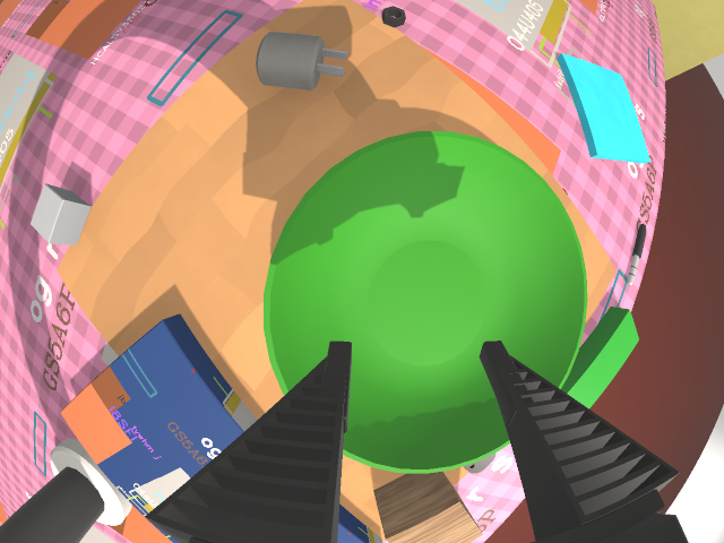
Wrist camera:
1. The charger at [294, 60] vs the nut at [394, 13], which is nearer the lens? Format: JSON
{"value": "charger"}
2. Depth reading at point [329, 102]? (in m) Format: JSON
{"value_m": 0.175}
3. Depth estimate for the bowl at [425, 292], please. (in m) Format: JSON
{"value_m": 0.180}
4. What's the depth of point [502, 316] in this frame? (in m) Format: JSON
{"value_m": 0.184}
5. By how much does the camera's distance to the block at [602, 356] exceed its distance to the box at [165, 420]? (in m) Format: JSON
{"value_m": 0.036}
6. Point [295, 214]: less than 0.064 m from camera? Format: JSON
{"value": false}
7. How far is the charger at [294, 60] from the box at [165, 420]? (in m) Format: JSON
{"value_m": 0.223}
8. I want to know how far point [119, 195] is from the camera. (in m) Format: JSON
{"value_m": 0.159}
